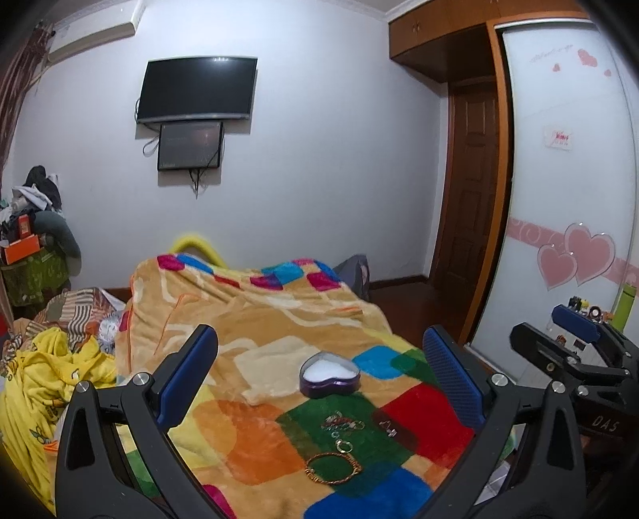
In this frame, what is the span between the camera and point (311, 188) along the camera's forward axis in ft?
5.388

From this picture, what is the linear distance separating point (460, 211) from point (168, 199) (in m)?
2.248

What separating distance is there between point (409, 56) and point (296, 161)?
132.1 cm

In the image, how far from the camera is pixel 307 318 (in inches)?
23.03

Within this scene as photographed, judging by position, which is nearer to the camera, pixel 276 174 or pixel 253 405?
pixel 253 405

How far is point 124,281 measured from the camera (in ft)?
4.239

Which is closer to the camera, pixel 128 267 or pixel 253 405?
pixel 253 405

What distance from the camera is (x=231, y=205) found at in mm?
1470

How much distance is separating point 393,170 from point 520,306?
140.5cm

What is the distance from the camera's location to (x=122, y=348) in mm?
469

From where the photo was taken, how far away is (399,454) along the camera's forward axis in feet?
0.775

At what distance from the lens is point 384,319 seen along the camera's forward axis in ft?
2.485

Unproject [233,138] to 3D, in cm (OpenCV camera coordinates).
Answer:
(-53.7, -74.1, 133.6)

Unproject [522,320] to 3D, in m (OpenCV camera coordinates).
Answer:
(1.010, 0.314, 0.883)

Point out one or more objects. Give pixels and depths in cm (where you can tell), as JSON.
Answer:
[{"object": "small silver pendant", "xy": [387, 428], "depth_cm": 28.6}, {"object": "small ring", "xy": [344, 446]}, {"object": "gold bracelet", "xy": [332, 468]}, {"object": "purple heart-shaped box", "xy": [330, 375], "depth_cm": 38.8}, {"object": "patchwork blanket", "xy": [256, 319], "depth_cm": 52.6}]

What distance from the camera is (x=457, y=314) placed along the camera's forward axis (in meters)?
1.770

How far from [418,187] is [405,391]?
200.1 cm

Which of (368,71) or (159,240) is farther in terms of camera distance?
(368,71)
